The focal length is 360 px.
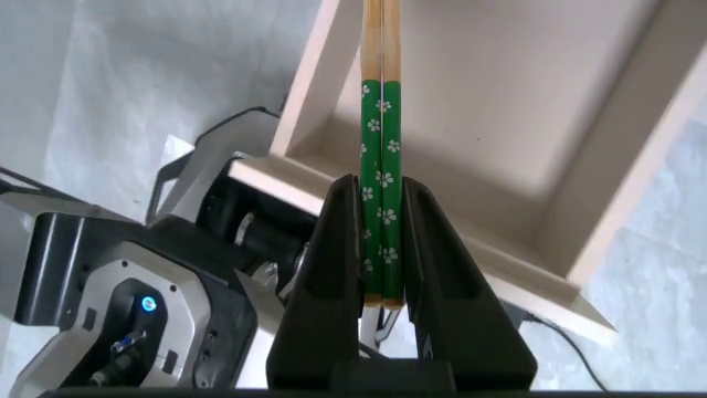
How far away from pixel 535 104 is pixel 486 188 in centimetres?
12.4

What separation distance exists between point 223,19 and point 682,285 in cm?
120.8

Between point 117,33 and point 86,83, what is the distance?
17.4 cm

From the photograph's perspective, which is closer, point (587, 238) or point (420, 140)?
point (587, 238)

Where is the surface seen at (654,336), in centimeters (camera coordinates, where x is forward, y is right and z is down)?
(81.1, 68.5, 31.3)

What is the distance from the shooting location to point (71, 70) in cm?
100.9

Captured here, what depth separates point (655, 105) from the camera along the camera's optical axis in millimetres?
348

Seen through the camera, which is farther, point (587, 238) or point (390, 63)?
point (587, 238)

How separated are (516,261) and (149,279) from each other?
347mm

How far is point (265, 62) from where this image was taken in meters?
0.880

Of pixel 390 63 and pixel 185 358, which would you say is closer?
pixel 390 63

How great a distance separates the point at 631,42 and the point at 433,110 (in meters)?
0.241

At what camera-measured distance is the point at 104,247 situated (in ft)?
1.140

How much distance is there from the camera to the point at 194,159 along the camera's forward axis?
709mm

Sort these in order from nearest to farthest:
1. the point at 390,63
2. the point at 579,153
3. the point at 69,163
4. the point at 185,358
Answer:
the point at 390,63 < the point at 185,358 < the point at 579,153 < the point at 69,163

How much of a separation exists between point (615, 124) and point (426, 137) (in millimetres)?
217

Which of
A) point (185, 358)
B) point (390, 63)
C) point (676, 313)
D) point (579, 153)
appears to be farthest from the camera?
point (676, 313)

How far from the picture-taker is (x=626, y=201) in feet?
1.136

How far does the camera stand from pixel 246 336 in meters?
0.333

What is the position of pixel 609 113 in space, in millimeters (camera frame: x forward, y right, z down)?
(428, 307, -101)

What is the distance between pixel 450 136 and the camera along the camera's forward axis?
496 millimetres

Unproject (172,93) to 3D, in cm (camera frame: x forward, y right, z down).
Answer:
(95.3, -47.2, -27.7)

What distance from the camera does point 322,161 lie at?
483 millimetres
